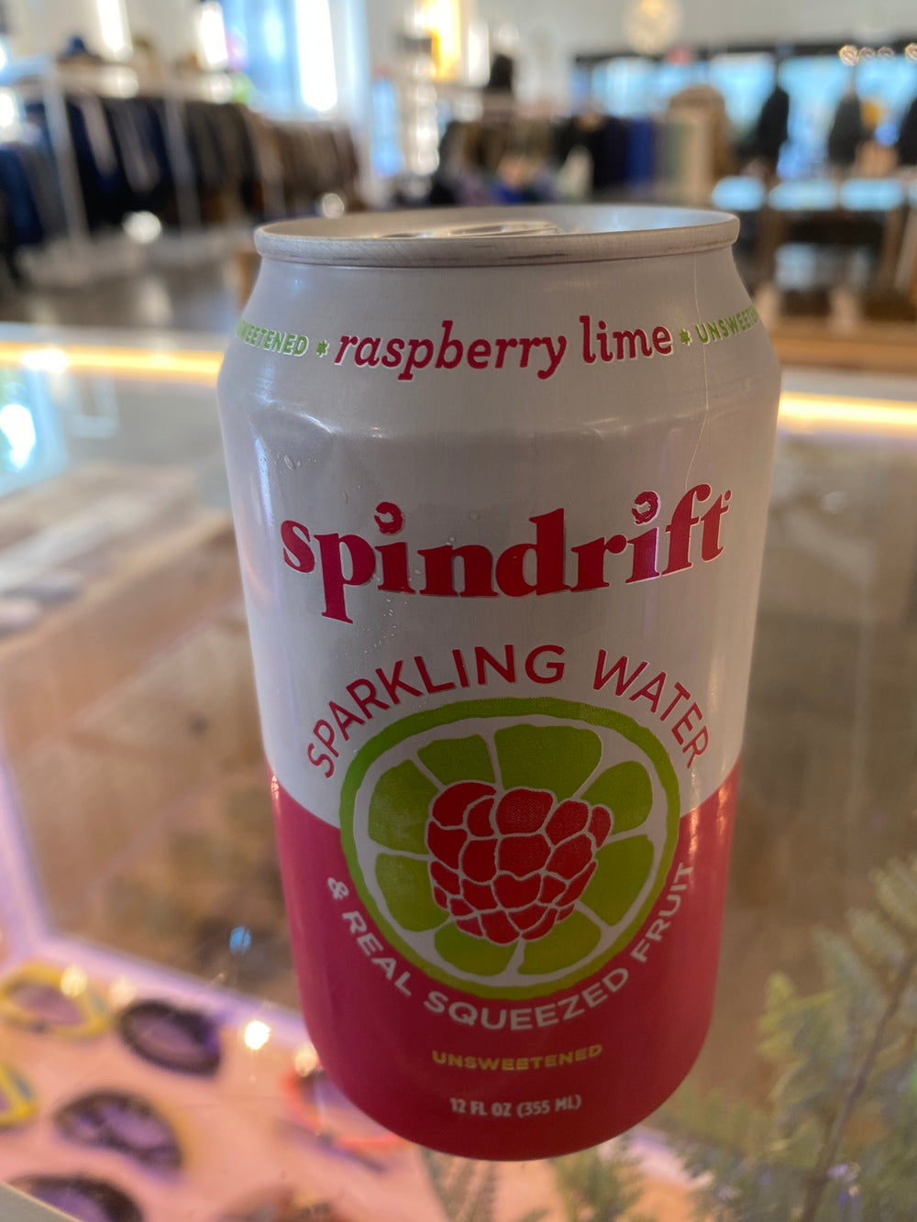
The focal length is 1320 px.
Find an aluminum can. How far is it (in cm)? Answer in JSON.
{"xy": [505, 646], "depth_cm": 15.4}
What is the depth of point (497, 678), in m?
0.156
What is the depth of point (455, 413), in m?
0.147
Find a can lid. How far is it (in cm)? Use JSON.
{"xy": [497, 237], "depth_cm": 14.8}
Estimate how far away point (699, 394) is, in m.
0.151
